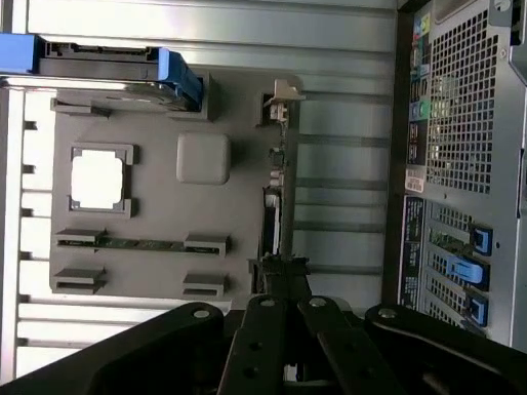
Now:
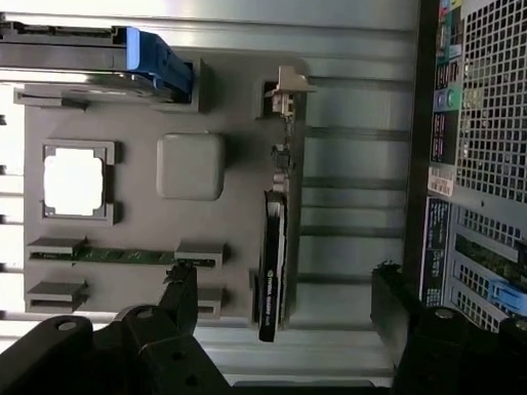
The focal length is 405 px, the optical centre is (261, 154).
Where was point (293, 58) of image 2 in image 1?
[288, 75]
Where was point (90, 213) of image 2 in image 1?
[111, 207]
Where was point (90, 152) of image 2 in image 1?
[112, 153]
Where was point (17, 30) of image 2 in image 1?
[73, 49]
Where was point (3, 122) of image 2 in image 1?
[35, 128]
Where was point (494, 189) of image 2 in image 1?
[453, 182]
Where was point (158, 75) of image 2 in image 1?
[180, 85]
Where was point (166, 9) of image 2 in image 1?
[180, 32]
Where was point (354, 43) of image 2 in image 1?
[341, 62]
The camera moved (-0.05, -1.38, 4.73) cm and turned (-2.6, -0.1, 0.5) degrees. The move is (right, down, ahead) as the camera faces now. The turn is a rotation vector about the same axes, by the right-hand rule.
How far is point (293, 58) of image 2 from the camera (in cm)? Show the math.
Same point in image 1: (288, 75)
Lens distortion: small
With the camera's turn undone = (288, 75) rotated by (2.6, 0.1, -0.5) degrees = (288, 55)
Parallax in x = 288 - 293 = -5 px, too small to triangulate
Depth by eye ≈ 31.5 cm
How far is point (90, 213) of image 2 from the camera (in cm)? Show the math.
Same point in image 1: (111, 207)
Lens distortion: small
With the camera's turn undone = (111, 207) rotated by (2.6, 0.1, -0.5) degrees = (113, 190)
Parallax in x = 113 - 90 = 23 px
Pixels from centre = 113 - 261 = -148 px
Depth = (focal length × move right - pixels from centre × move ahead) / parallax = (405 × (-0.05) - (-148) × 4.73) / 23 = (-20.25 - (-700.04)) / 23 = 679.79 / 23 = 29.6 cm
